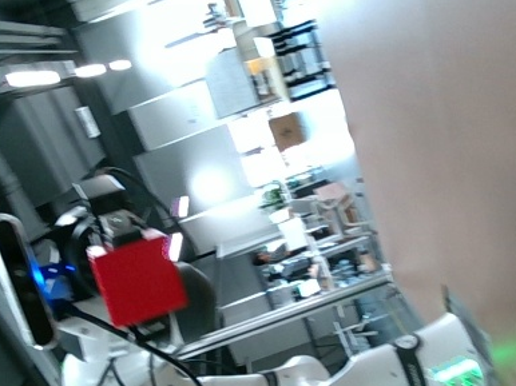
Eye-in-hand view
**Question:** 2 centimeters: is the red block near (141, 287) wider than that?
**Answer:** yes

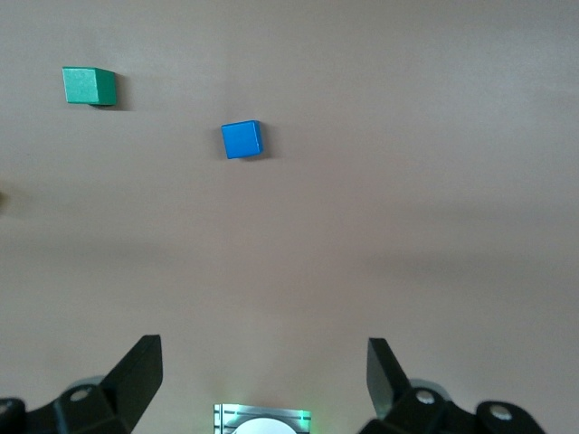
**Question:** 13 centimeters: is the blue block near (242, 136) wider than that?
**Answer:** no

